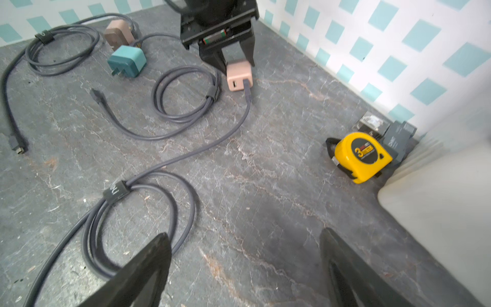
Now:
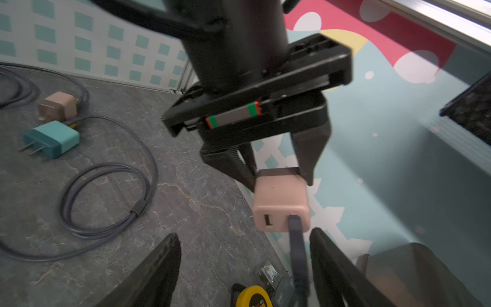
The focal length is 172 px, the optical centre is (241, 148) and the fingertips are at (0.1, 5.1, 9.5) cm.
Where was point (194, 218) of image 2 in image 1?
[267, 94]
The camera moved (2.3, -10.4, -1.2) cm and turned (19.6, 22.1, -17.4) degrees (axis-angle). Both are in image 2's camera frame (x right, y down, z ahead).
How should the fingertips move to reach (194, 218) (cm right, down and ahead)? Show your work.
Same point in image 1: (267, 94)
Lens distortion: small, but non-square pixels can throw off triangulation
Estimated depth: about 31.7 cm
Right of the camera: about -8.6 cm
Down from the camera: about 12.0 cm
Offset = (right, down, depth) - fingertips = (-8.6, 12.0, 31.7) - (0.1, 5.1, 9.5) = (-8.7, 6.9, 22.2) cm
Would the fingertips close on that exact spot? no
